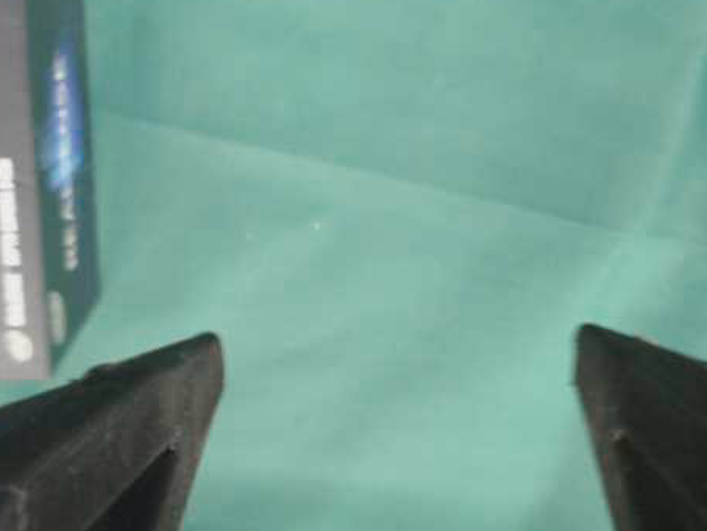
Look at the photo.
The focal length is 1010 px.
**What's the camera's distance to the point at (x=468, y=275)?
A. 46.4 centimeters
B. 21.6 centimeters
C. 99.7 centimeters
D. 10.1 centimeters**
A. 46.4 centimeters

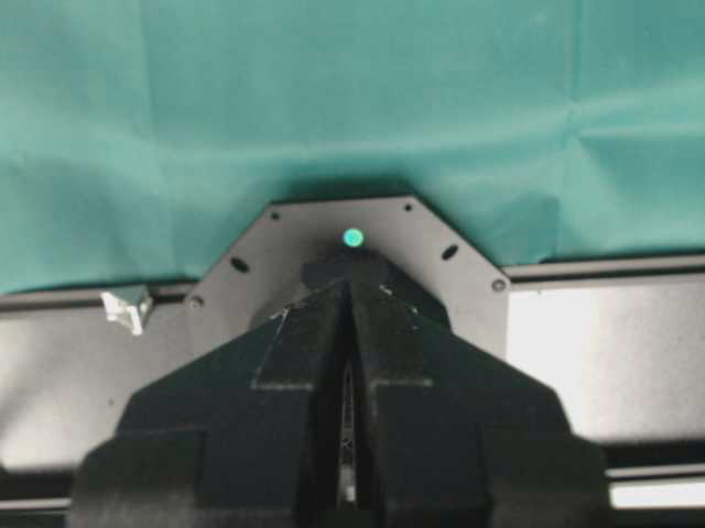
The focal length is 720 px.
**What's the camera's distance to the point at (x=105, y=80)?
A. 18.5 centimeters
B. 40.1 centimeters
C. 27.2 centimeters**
B. 40.1 centimeters

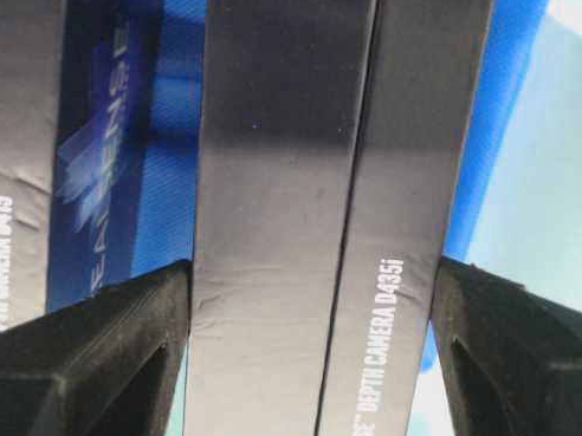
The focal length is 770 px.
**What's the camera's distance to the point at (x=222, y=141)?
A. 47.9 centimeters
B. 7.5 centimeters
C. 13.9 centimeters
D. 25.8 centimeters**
C. 13.9 centimeters

